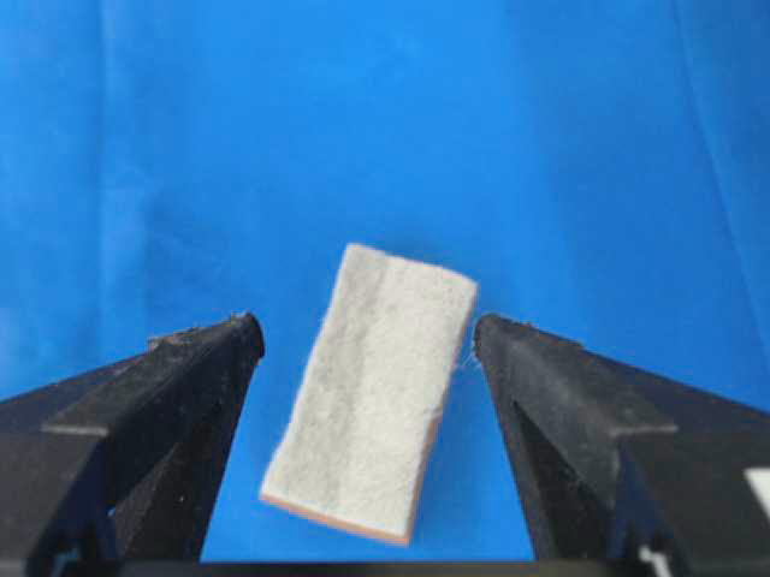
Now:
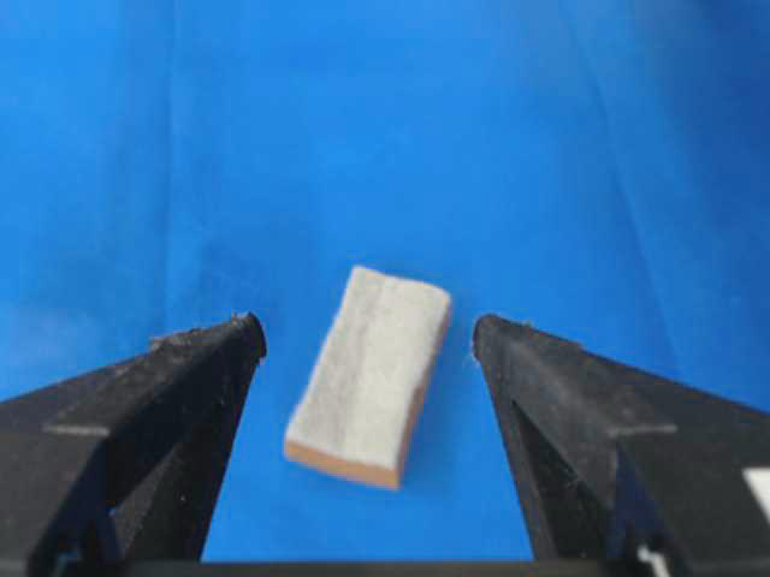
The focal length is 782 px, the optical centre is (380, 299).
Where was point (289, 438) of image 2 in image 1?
[265, 492]
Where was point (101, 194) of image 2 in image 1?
[13, 132]
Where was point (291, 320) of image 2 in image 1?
[267, 310]
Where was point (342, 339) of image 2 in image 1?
[333, 350]
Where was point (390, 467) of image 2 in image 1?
[399, 533]
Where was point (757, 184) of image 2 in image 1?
out of view
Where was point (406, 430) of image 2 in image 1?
[419, 477]
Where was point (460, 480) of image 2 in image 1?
[488, 531]
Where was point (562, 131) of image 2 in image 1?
[620, 40]
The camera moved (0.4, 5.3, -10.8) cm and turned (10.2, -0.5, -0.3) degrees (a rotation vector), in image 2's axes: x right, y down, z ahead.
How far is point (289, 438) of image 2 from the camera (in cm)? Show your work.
In image 1: (265, 492)
Lens distortion: small
Without the rotation = (265, 492) rotated by (-10.2, 0.5, 0.3) degrees = (263, 647)
Disparity in y = 647 - 438 = 209 px
Pixels from centre = 647 - 299 = 348 px
Depth = (focal length × move down - pixels from centre × move ahead) / disparity = (782 × 5.3 - 348 × (-10.8)) / 209 = (4144.6 - (-3758.4)) / 209 = 7903 / 209 = 37.8 cm
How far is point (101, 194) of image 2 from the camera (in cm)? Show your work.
In image 1: (13, 132)
Lens distortion: small
Without the rotation = (13, 132) rotated by (-10.2, 0.5, 0.3) degrees = (30, 272)
Disparity in y = 272 - 194 = 78 px
Pixels from centre = 272 - 299 = -27 px
Depth = (focal length × move down - pixels from centre × move ahead) / disparity = (782 × 5.3 - (-27) × (-10.8)) / 78 = (4144.6 - 291.6) / 78 = 3853 / 78 = 49.4 cm
